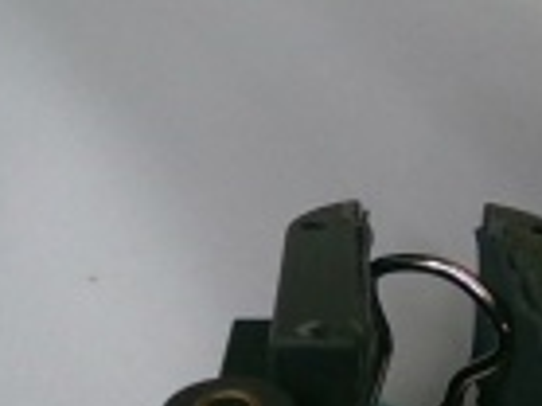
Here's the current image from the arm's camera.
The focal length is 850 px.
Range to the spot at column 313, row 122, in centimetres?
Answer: 15.9cm
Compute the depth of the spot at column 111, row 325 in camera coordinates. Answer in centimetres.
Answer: 14.4cm
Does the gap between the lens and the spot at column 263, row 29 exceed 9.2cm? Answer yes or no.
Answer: yes
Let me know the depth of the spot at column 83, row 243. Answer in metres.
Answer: 0.154m
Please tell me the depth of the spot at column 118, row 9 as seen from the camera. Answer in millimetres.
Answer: 187mm
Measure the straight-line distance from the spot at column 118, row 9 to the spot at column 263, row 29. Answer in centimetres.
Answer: 3.4cm
